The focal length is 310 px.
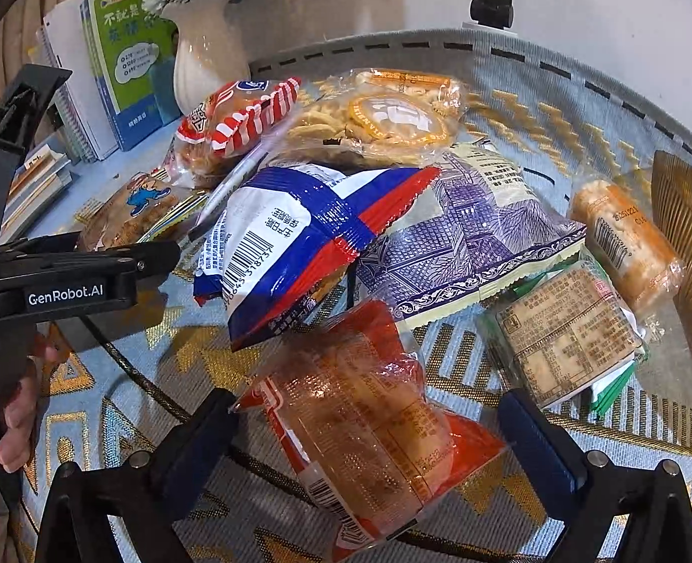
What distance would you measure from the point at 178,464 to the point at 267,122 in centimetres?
19.1

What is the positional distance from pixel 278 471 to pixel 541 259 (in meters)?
0.137

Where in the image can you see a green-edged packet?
[567,330]

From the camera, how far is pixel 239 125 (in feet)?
0.512

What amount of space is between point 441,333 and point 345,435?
0.232 feet

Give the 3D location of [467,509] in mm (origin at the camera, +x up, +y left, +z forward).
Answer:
(-79, -41, 80)

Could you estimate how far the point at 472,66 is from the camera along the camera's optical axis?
0.588 feet

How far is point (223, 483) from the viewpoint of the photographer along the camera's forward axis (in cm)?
9.0

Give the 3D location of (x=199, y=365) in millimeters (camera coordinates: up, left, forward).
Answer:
(-36, 65, 122)

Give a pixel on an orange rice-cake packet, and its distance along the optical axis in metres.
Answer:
[622, 244], 0.103 metres

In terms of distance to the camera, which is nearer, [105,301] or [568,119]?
[105,301]

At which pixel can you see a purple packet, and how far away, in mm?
(477, 244), 113 mm

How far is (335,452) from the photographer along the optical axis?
0.070 metres

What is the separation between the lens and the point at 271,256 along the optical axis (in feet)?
0.286

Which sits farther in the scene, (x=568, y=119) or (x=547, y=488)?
(x=568, y=119)

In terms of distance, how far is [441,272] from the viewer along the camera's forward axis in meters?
0.117

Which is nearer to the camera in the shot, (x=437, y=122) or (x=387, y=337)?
(x=387, y=337)

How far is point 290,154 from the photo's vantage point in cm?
13.5

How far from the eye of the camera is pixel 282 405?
7.8cm

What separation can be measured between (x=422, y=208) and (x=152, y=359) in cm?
14.0
